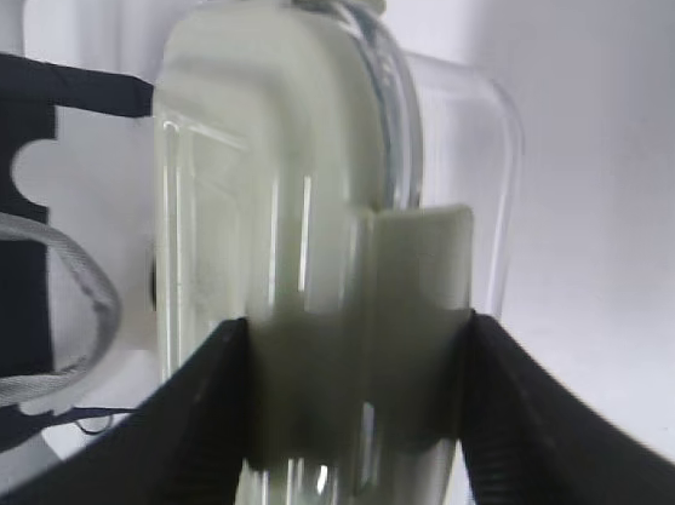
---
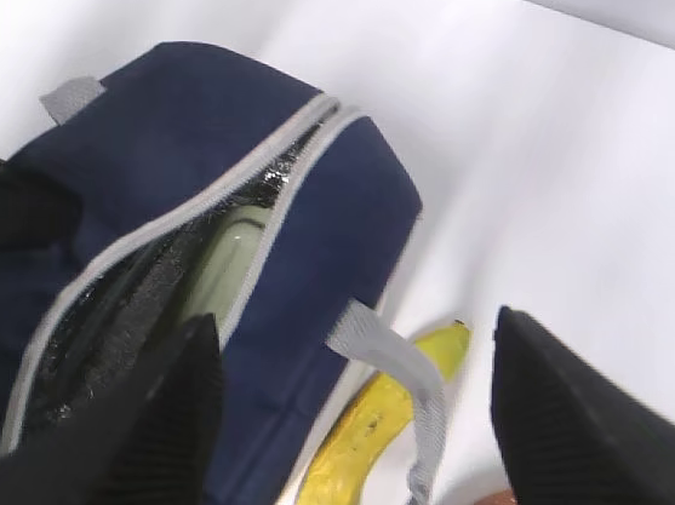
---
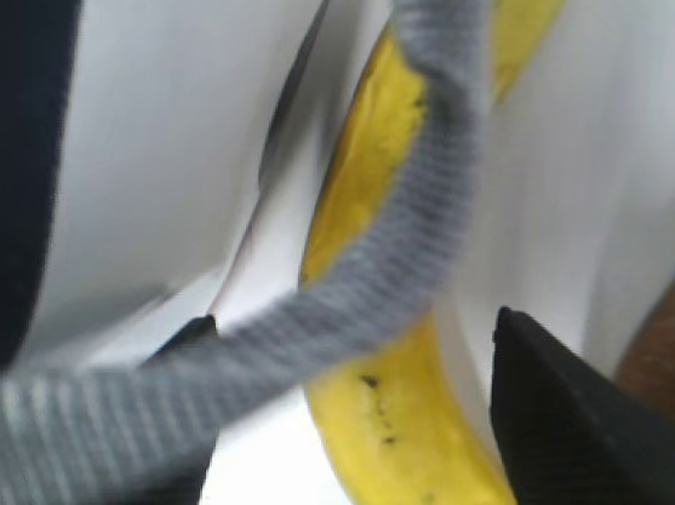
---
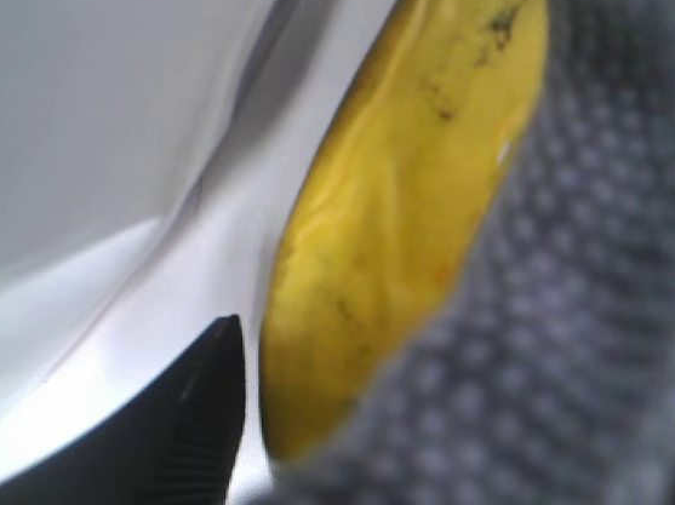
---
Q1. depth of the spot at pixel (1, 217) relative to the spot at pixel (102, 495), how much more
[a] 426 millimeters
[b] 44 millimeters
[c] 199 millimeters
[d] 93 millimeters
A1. [d] 93 millimeters

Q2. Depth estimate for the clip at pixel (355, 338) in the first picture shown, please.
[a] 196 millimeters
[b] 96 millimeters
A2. [b] 96 millimeters

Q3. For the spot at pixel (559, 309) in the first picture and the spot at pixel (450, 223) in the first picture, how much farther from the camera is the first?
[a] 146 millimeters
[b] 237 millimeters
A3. [a] 146 millimeters

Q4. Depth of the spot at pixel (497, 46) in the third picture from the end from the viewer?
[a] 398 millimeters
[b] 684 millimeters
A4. [a] 398 millimeters

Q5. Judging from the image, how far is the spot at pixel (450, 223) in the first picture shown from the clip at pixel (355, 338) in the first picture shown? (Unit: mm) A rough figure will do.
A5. 24 millimeters.

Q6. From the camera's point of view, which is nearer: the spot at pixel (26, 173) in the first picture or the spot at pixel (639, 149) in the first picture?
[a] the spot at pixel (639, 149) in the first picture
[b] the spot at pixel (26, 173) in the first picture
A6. [a] the spot at pixel (639, 149) in the first picture

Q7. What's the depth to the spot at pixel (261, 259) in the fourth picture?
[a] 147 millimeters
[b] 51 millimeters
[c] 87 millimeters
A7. [a] 147 millimeters

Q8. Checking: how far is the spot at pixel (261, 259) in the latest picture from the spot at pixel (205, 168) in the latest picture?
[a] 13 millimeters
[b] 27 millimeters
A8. [b] 27 millimeters

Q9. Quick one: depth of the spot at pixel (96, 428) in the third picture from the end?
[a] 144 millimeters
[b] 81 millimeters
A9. [b] 81 millimeters

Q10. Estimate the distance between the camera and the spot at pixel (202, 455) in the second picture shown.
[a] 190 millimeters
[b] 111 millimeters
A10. [b] 111 millimeters

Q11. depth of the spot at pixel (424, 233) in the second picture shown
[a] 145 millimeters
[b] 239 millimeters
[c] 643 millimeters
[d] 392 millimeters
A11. [d] 392 millimeters

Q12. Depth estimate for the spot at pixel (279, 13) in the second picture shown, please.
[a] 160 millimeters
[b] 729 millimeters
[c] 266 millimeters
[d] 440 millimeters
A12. [d] 440 millimeters

